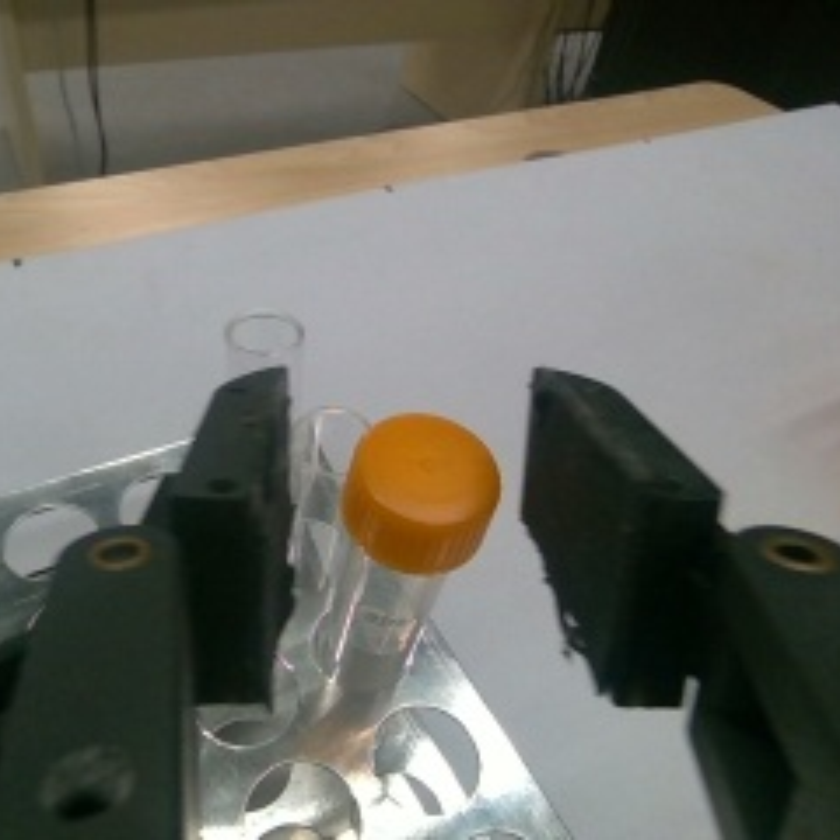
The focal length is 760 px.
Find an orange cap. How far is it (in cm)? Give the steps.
Location: (421, 488)
Endpoints: (395, 569), (444, 423)
Span in the image = √((444 − 395)² + (569 − 423)²) = 154 px
True span ≈ 2.1 cm
Distance = focal length × true span / span in the image = 760 × 2.1 / 154 = 10.4 cm
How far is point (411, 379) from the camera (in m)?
0.31
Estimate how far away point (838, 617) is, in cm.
6.1
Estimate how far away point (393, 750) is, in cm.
12.9
